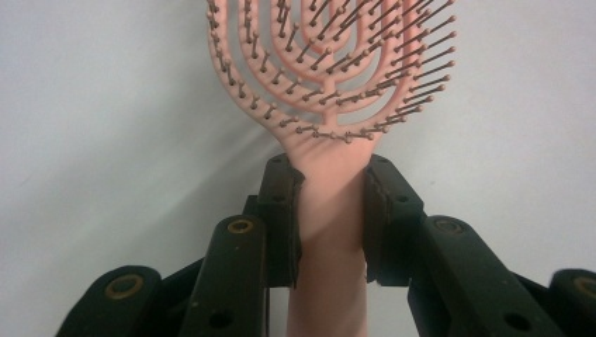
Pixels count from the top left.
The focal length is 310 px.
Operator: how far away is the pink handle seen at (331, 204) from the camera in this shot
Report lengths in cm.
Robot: About 9.0cm from the camera.
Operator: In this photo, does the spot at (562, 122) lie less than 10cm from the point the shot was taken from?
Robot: No
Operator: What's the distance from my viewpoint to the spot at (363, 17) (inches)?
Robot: I'd estimate 3.3in.
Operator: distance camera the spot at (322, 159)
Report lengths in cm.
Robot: It's roughly 8.9cm from the lens.
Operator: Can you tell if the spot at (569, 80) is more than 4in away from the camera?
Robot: Yes
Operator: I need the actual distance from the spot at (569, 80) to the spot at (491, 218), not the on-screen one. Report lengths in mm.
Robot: approx 90mm
